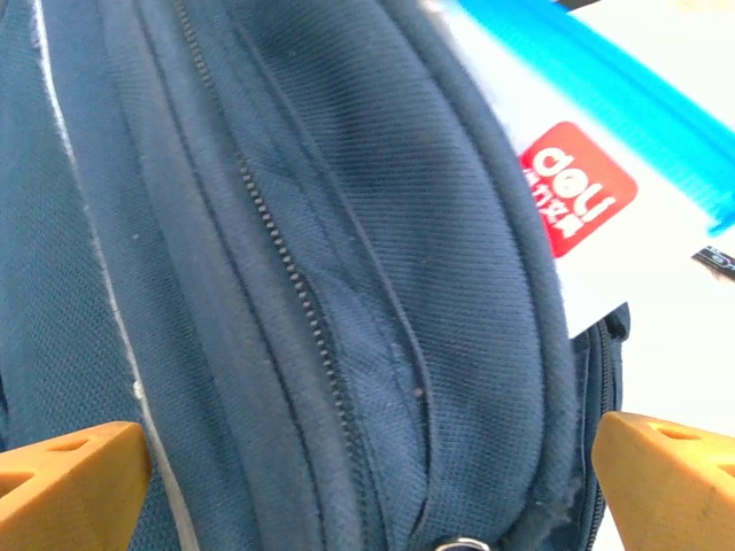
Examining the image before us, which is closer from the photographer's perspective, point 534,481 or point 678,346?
point 534,481

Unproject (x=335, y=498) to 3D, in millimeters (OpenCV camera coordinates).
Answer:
(-5, 39, 78)

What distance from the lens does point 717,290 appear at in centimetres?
25.9

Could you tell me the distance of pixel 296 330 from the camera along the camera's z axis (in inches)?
3.21

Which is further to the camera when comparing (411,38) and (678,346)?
(678,346)

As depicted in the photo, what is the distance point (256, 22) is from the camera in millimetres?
87

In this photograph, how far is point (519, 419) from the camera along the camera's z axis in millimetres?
84

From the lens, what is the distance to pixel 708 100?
327 millimetres

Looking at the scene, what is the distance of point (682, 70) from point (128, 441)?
0.430 metres

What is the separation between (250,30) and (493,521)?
109mm

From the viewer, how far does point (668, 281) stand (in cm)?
26.4

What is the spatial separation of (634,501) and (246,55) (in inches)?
4.39

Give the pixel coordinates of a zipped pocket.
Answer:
(345, 287)

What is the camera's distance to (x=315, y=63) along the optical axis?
0.279ft

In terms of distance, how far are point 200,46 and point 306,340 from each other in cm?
6.4

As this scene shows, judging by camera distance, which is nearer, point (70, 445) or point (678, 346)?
point (70, 445)

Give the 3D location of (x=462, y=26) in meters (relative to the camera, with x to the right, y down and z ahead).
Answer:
(0.019, -0.048, 0.086)

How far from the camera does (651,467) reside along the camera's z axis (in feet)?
0.245
